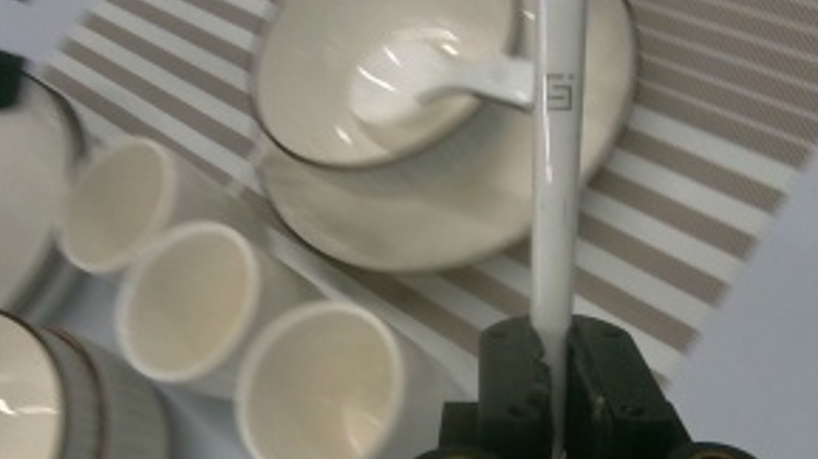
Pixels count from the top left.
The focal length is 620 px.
- Depth estimate for the small bowl near (26, 420), please.
- 0.257 m.
- Depth estimate for the cup near (208, 287), please.
- 0.262 m.
- Depth estimate for the saucer near (397, 219), please.
- 0.288 m.
- For a 0.03 m opening, is the cup near (208, 287) narrow enough? True or false?
- False.
- Find the real distance, not the image one, between the saucer near (397, 219) and the cup near (208, 287).
- 0.088 m.
